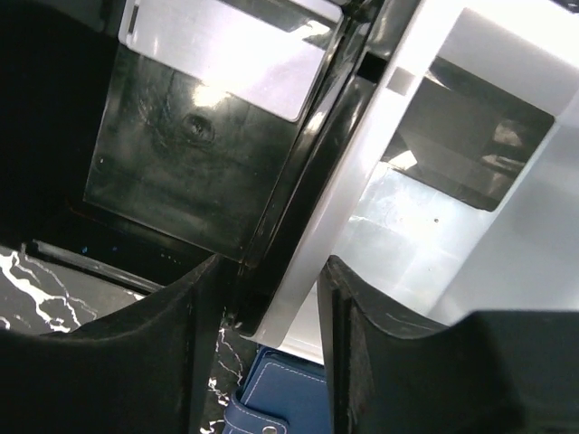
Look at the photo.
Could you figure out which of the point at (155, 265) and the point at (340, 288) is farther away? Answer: the point at (155, 265)
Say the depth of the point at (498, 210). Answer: about 198 mm
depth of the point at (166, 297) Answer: about 94 mm
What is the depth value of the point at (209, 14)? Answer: about 161 mm
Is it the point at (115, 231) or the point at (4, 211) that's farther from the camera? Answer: the point at (115, 231)
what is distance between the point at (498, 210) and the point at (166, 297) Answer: about 185 mm
